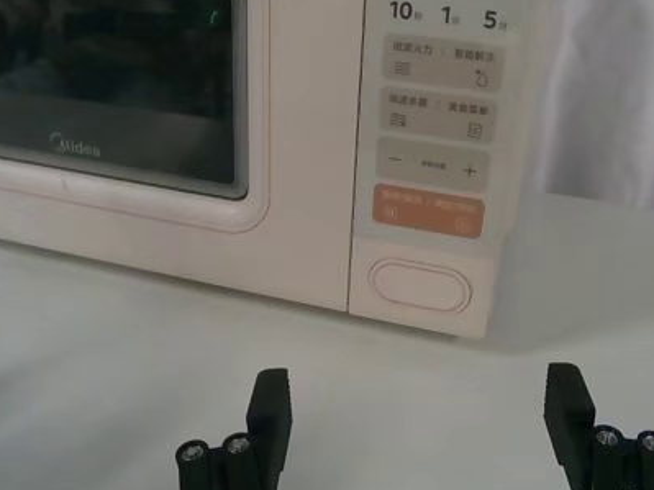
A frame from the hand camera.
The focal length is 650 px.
Need the button located at x=438, y=289's length.
(A) 9 centimetres
(B) 6 centimetres
(C) 13 centimetres
Answer: (B) 6 centimetres
